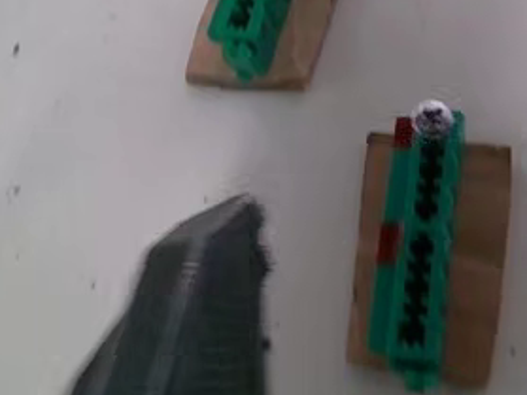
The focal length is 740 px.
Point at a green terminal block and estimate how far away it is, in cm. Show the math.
Pixel: (425, 163)
Endpoints: (402, 377), (426, 135)
Size in the image = √((426 - 402)² + (377 - 135)²) = 243 px
Actual size ≈ 3.8 cm
Distance = focal length × actual size / size in the image = 740 × 3.8 / 243 = 11.6 cm
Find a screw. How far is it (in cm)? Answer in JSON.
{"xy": [429, 116], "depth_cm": 12.0}
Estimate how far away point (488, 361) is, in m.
0.12
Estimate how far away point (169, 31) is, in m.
0.14
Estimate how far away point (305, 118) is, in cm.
13.3
